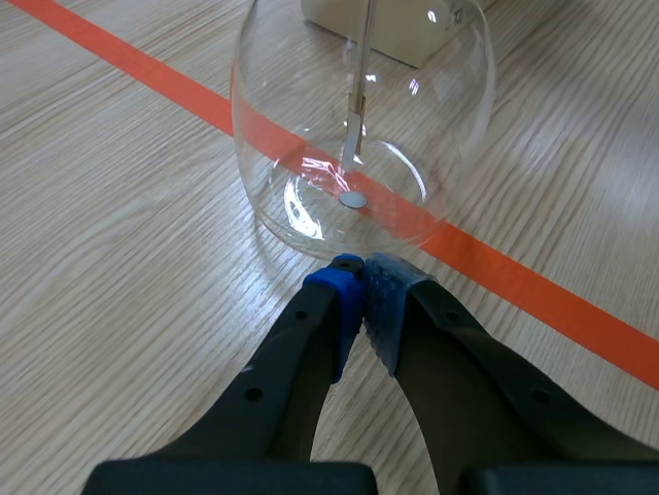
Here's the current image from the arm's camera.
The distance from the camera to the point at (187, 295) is 0.163 m.
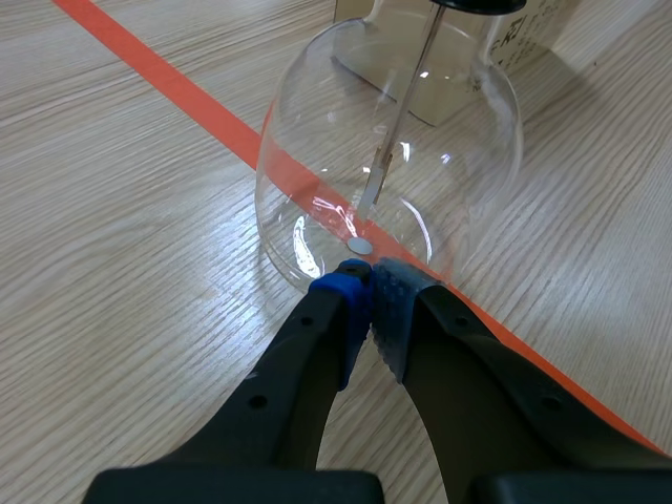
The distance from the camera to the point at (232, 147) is 0.217 m.
